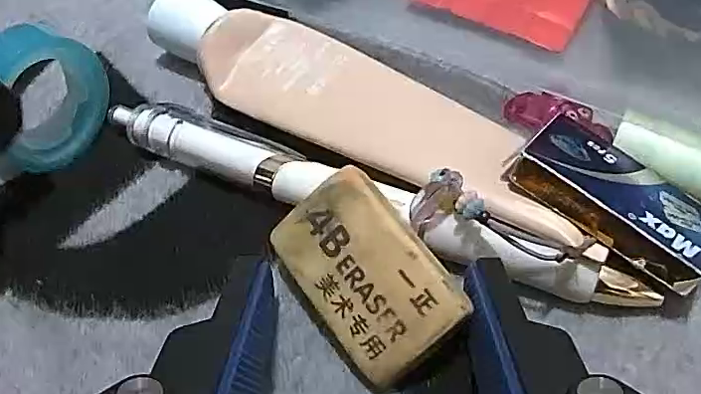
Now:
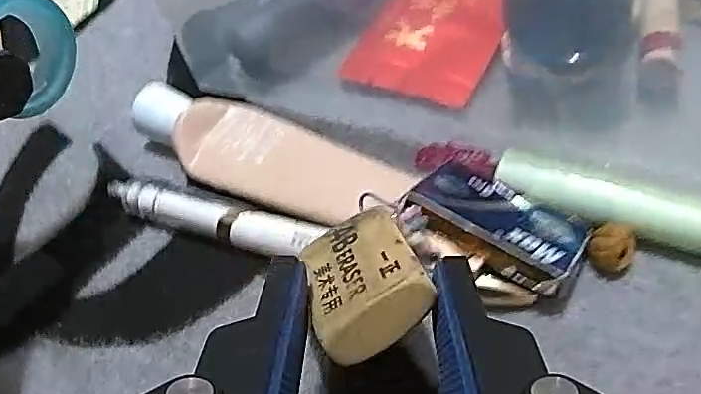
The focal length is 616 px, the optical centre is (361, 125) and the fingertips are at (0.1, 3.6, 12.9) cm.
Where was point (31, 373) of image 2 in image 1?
[0, 341]
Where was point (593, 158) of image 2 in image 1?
out of view
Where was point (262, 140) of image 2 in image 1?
[316, 66]
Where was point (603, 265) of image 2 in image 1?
out of view
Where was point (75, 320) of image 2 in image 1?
[59, 277]
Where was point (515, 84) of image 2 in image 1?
[615, 32]
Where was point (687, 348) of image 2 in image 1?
out of view
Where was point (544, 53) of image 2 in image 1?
[671, 1]
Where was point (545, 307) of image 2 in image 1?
[671, 310]
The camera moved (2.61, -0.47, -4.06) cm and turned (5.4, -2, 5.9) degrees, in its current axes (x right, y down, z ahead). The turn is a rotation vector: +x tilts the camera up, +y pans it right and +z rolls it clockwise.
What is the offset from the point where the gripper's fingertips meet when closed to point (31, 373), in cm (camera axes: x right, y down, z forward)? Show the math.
Same point in image 1: (0, 341)
Lens distortion: too large to triangulate
Estimated depth ≈ 16.1 cm
Right of the camera ≈ -10.3 cm
Down from the camera ≈ 7.8 cm
From the fingertips = (right, down, depth) − fingertips = (-10.3, 7.8, 16.1) − (0.1, 3.6, 12.9) = (-10.4, 4.2, 3.2) cm
Between the fingers? no
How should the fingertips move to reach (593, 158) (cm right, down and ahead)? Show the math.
Same point in image 1: out of view, so can't triangulate
Estimated depth ≈ 17.0 cm
Right of the camera ≈ 6.7 cm
Down from the camera ≈ 1.0 cm
From the fingertips = (right, down, depth) − fingertips = (6.7, 1.0, 17.0) − (0.1, 3.6, 12.9) = (6.6, -2.6, 4.1) cm
Between the fingers? no
